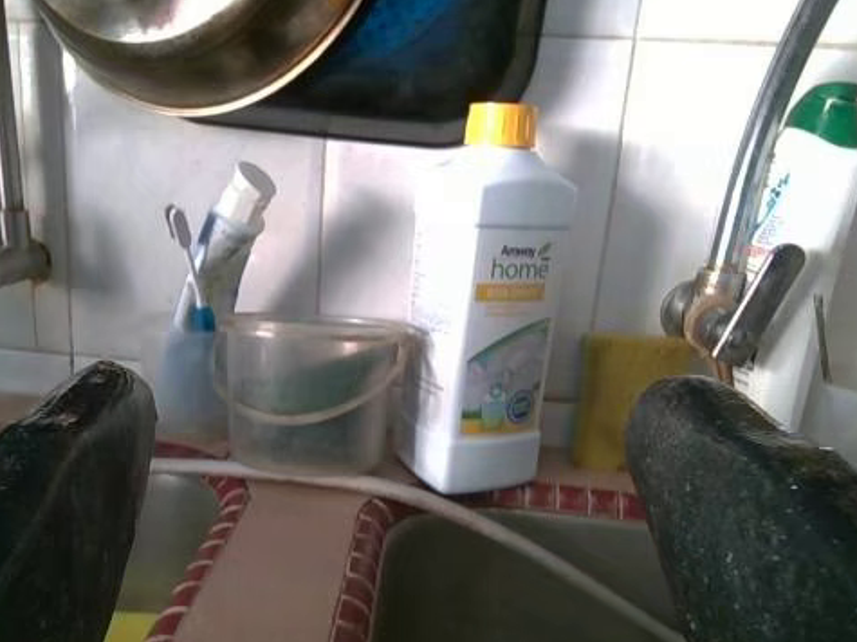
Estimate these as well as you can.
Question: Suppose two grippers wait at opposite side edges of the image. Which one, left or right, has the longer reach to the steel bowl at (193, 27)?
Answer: right

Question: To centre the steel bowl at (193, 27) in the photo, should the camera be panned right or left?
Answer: left

